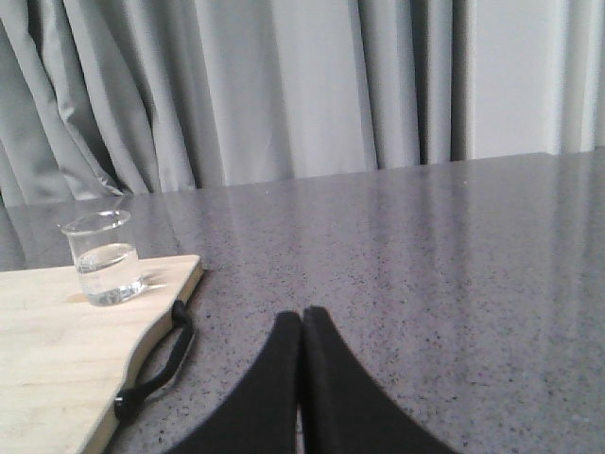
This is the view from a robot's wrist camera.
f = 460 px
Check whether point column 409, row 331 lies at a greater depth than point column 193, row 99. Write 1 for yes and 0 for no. 0
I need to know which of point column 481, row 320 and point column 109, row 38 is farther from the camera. Point column 109, row 38 is the farther one.
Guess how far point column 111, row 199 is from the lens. 74.8 cm from the camera.
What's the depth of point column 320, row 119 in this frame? Maybe 72.0 cm.
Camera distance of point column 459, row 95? Estimated at 71.6 cm.
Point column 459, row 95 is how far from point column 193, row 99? Around 41.2 cm.
